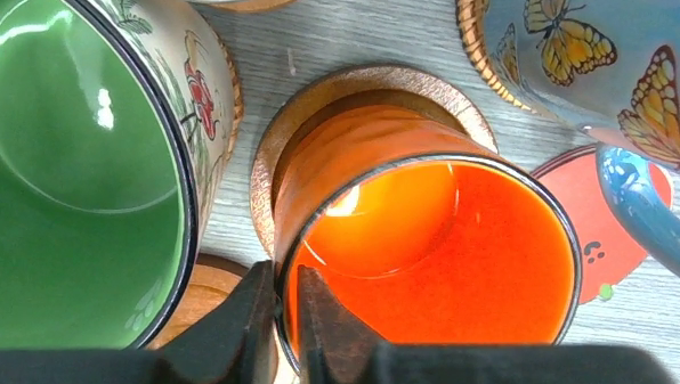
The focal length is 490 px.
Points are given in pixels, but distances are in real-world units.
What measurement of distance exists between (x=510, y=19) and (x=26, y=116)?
18.4cm

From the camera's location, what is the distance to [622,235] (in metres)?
0.25

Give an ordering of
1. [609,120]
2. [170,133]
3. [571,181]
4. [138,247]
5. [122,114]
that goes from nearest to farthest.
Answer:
[170,133], [609,120], [138,247], [122,114], [571,181]

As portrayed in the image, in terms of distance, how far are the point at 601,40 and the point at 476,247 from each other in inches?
3.37

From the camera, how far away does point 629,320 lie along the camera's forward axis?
0.27 meters

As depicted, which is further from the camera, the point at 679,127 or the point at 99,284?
the point at 99,284

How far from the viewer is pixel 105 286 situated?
0.15 metres

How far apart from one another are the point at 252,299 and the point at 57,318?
0.07 meters

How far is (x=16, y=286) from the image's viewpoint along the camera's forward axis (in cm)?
14.1

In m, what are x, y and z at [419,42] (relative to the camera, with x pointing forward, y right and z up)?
(0.207, 0.032, 0.061)

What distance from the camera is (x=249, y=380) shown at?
0.08m

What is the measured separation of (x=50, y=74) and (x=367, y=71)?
125mm

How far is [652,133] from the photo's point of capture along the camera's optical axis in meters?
0.12

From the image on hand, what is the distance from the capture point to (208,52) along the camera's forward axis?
0.15 metres

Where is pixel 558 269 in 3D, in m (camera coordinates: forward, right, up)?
(0.148, 0.063, -0.023)

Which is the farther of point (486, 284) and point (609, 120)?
point (486, 284)

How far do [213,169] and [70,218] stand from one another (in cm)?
10.4

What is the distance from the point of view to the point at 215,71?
146mm

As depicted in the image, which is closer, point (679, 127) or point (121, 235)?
point (679, 127)

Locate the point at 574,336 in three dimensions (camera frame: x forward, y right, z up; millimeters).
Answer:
(272, 125, -78)

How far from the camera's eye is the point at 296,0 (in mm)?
194

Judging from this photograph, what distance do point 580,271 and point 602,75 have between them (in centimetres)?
5.3

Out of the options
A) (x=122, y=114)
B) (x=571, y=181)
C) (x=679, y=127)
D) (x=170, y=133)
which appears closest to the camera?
(x=170, y=133)
